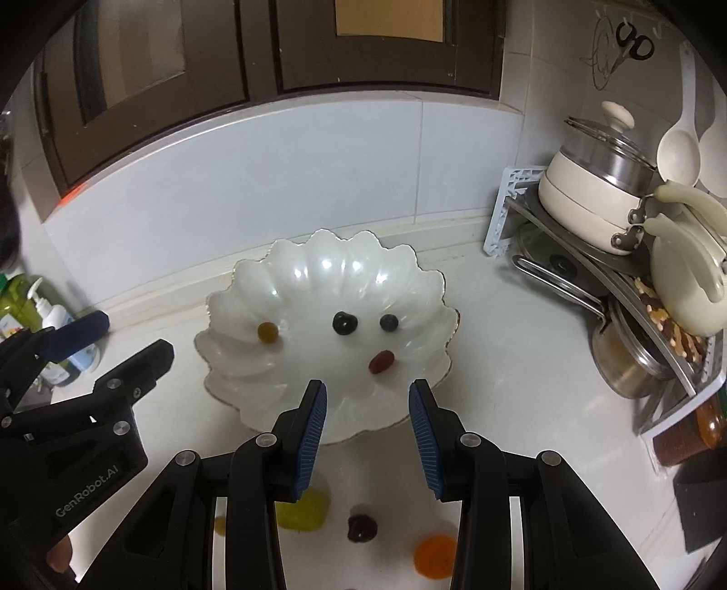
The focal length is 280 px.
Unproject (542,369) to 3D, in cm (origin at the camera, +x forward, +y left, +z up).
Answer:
(30.7, -22.6, -7.5)

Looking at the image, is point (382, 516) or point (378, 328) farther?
point (378, 328)

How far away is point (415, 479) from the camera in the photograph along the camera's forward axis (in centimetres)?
23.5

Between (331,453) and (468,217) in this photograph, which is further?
(468,217)

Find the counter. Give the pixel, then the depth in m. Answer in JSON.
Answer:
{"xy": [500, 363], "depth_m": 0.318}

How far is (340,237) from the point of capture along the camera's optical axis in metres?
0.405

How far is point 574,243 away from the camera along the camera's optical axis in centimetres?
26.7

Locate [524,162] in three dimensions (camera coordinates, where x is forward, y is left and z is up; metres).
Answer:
(0.384, -0.275, 0.263)

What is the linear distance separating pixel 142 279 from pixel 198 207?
16.2cm

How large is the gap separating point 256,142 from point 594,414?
21.23 inches

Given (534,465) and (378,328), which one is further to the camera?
(378,328)

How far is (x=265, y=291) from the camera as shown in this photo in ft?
1.188

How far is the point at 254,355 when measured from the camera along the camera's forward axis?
1.032 feet

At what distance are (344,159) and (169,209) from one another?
242mm

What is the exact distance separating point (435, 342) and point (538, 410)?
0.514 ft

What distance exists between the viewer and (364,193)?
36.7cm

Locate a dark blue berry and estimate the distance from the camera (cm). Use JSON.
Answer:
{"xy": [388, 322], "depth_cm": 33.7}

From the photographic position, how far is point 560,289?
1.000ft

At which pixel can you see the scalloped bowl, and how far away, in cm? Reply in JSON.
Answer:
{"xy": [255, 291], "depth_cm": 35.2}

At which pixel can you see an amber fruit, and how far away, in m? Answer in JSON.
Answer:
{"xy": [267, 331], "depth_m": 0.323}

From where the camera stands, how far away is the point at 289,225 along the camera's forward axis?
369mm
